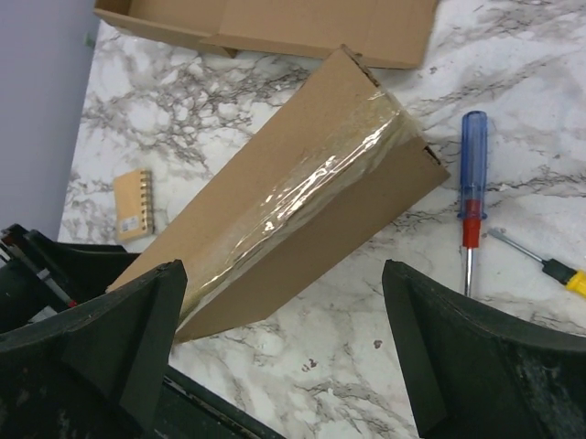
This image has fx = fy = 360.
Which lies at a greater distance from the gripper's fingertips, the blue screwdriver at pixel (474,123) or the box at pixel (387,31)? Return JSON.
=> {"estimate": "box"}
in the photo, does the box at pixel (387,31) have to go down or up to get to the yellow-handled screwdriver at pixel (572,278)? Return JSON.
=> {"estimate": "down"}
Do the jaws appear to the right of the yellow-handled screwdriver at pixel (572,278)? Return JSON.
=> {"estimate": false}
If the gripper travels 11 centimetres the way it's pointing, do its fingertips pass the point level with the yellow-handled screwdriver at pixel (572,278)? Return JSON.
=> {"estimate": true}
